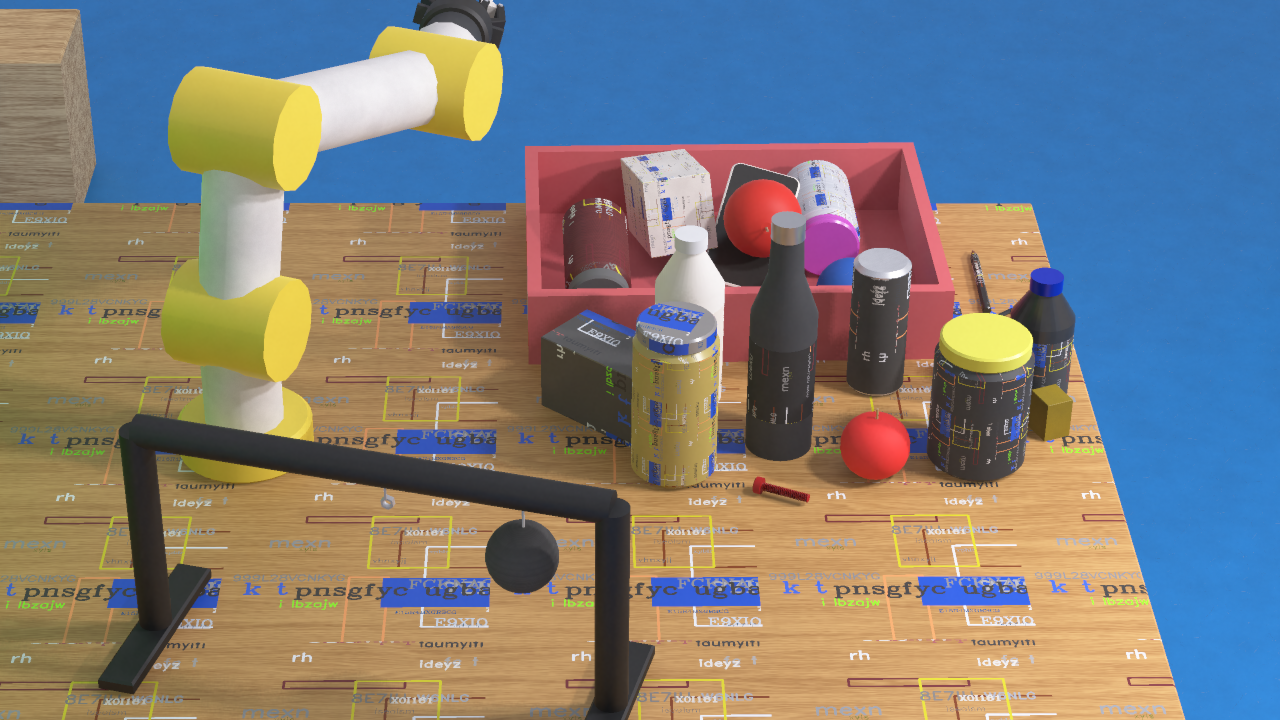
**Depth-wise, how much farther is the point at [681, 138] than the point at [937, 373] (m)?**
2.0 m

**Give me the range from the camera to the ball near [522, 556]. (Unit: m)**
2.0 m

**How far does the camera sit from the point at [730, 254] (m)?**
2.7 m

